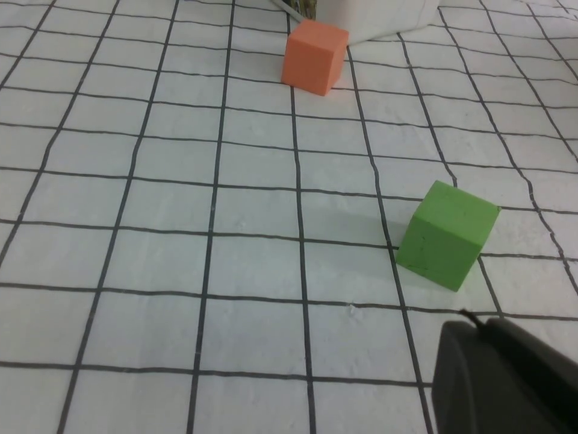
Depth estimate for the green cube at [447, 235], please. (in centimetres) 26.4 centimetres
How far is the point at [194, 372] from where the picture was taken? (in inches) 9.0 inches
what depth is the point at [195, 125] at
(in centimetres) 36.3 centimetres
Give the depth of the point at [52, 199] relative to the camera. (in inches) 11.5 inches
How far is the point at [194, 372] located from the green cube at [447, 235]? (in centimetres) 13.4 centimetres
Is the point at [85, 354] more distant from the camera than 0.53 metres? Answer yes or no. no
